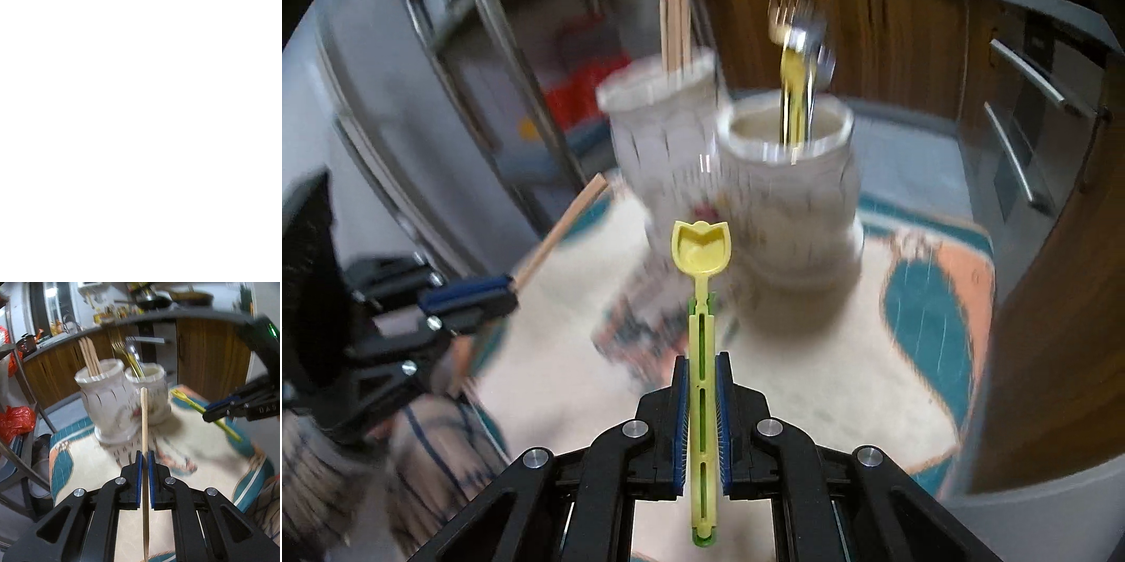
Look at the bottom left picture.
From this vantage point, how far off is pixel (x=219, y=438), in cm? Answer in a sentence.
Pixel (x=219, y=438) sits 25 cm from the camera.
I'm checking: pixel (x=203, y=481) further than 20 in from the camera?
no
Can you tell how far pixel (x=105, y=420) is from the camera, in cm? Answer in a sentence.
In camera coordinates, pixel (x=105, y=420) has a depth of 22 cm.
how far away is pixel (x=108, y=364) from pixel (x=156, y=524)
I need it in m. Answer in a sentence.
The actual distance between pixel (x=156, y=524) and pixel (x=108, y=364) is close to 0.28 m.
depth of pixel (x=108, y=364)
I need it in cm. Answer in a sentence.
Pixel (x=108, y=364) lies at roughly 23 cm from the camera.
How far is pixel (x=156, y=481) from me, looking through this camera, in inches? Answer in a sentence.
In camera coordinates, pixel (x=156, y=481) has a depth of 3 in.
